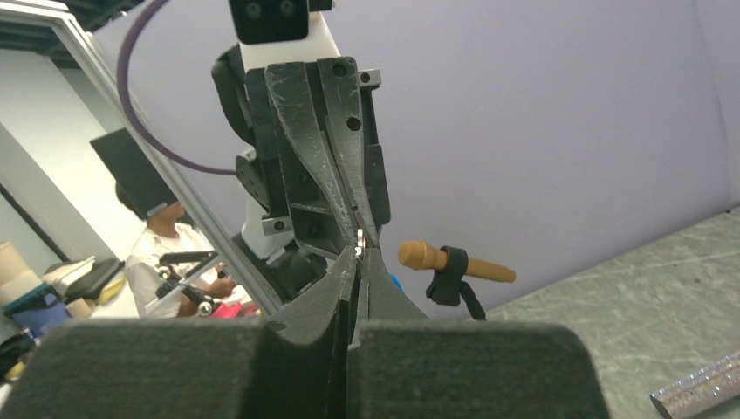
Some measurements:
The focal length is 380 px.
- Work out whether the spot at pixel x=554, y=99 or the spot at pixel x=53, y=294 is the more distant one.
- The spot at pixel x=53, y=294
- Work out whether the spot at pixel x=603, y=244 or the spot at pixel x=313, y=24 is the more distant one.
- The spot at pixel x=603, y=244
- Work out whether the spot at pixel x=617, y=345 or the spot at pixel x=454, y=144 is the more distant one.
- The spot at pixel x=454, y=144
- What's the camera's distance to the spot at pixel x=620, y=332?
- 64.4 centimetres
